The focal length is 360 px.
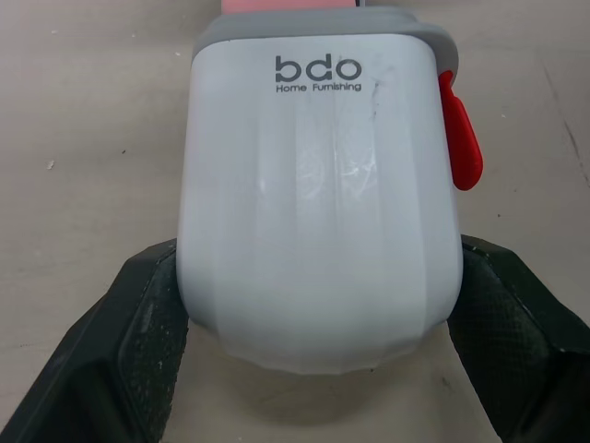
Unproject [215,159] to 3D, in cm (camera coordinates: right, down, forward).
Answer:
(-1.7, -1.3, 7.7)

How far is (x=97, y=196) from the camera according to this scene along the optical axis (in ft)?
0.437

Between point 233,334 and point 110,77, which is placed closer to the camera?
point 233,334

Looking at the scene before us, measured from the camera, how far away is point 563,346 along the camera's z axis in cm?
5.6

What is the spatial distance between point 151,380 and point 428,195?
64mm

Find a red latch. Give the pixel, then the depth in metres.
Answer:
(458, 138), 0.093 metres

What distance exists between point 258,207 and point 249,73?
0.032m

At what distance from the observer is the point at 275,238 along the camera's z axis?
7.0 centimetres

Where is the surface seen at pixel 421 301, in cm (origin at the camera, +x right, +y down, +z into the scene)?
(2.4, 1.5, 6.8)

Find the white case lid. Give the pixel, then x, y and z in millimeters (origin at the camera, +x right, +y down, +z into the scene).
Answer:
[317,211], at (4, -2, 71)

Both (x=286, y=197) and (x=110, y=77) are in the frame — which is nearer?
(x=286, y=197)

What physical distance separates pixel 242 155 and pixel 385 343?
4.7 cm

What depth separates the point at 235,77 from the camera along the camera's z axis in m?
0.082

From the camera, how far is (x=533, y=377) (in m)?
0.061

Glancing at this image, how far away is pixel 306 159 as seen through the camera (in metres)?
0.074

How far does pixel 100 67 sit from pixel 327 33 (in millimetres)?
128

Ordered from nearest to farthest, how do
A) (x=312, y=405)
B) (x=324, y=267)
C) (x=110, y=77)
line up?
(x=324, y=267)
(x=312, y=405)
(x=110, y=77)

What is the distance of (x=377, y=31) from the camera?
0.084 m

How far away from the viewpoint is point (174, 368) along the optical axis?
0.254 ft
